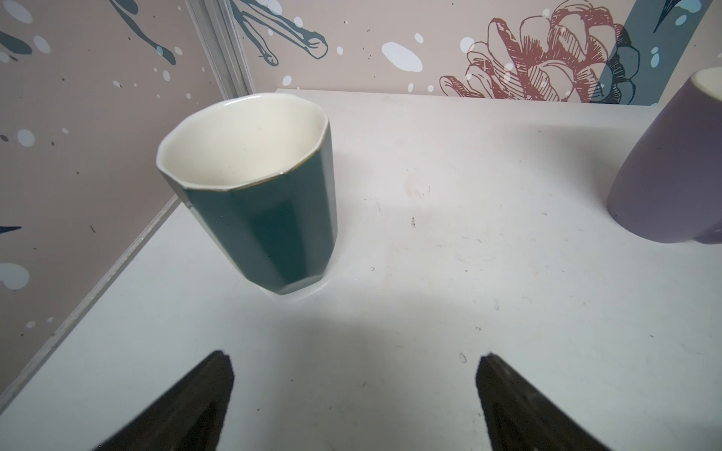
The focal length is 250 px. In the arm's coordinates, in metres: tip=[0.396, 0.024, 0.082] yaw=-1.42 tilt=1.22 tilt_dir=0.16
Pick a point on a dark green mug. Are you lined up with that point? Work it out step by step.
Dark green mug: at (244, 160)
Spot straight below the gripper: (361, 403)
Offset right in the image ≈ -0.074 m
Offset up in the image ≈ 0.116 m
Image right, in the arm's axes = (cos(yaw), sin(yaw)) = (cos(-1.42), sin(-1.42)) = (0.150, -0.989)
Image up, in the arm's axes = (-sin(yaw), cos(yaw)) = (0.989, 0.150)
Move = offset right * image right + offset up * image up = -0.074 * (0.150, -0.989) + 0.116 * (0.989, 0.150) = (0.104, 0.091) m
Goal = tip + move = (0.396, 0.024) + (0.104, 0.091) = (0.500, 0.115) m
Length of the move = sqrt(0.104^2 + 0.091^2) = 0.138 m
Lined up (within 0.02 m)? 0.138 >= 0.02, so no
